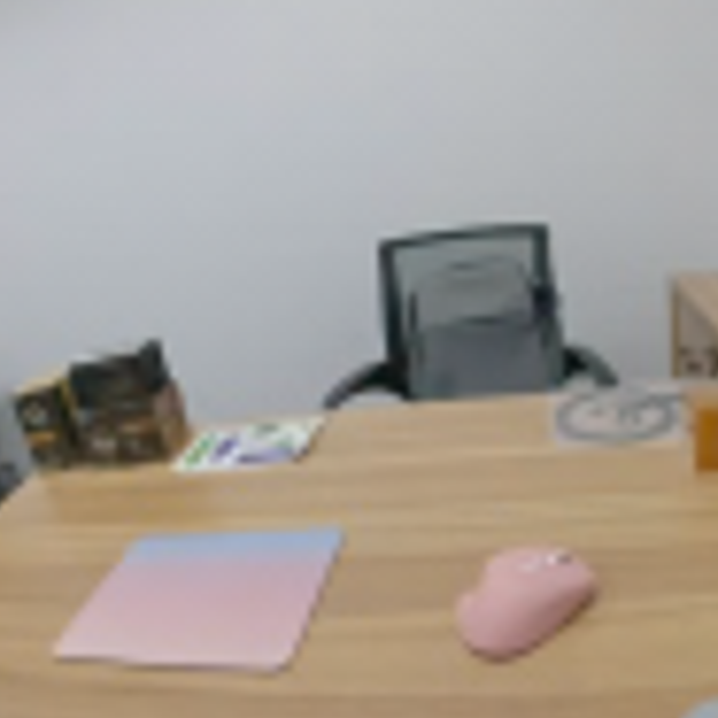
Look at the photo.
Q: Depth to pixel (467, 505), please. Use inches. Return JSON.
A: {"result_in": 26.8}
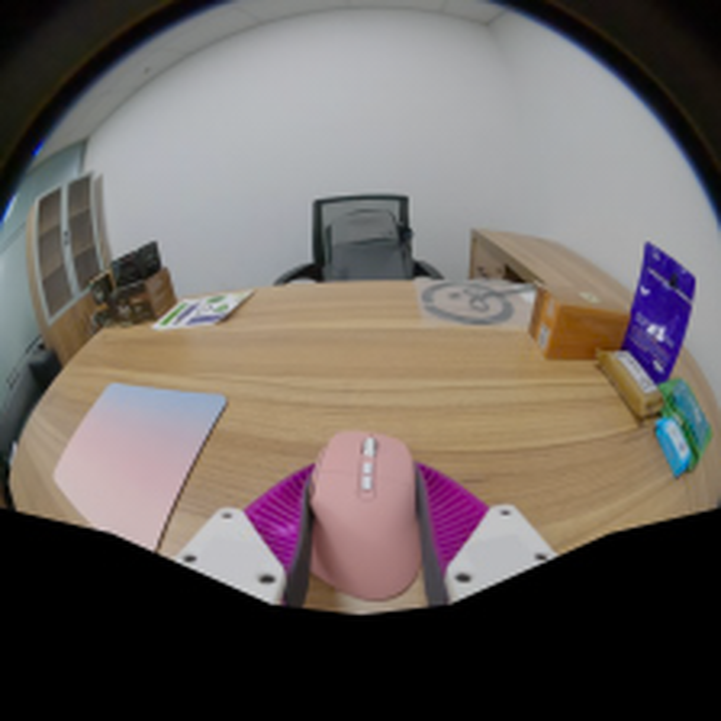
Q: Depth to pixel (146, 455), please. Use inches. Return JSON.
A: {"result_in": 8.1}
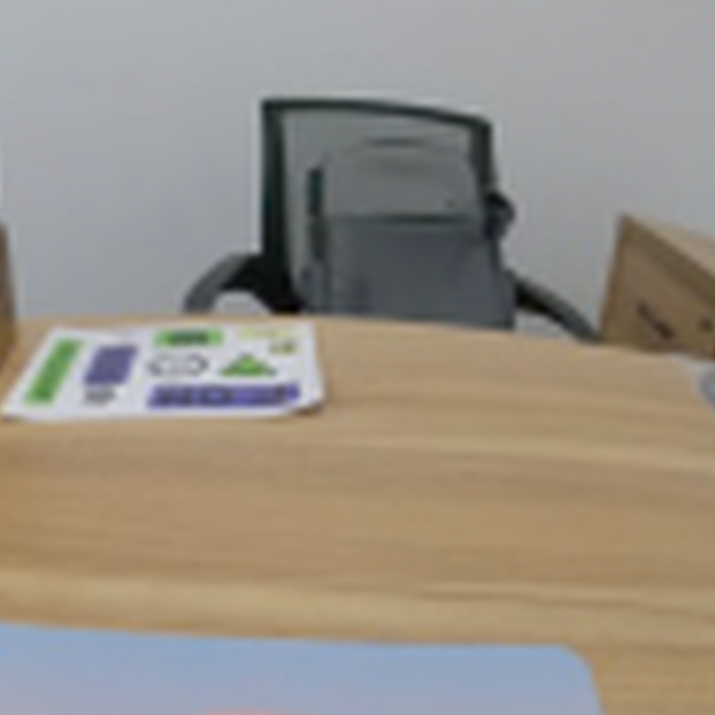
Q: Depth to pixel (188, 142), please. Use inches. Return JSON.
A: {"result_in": 59.7}
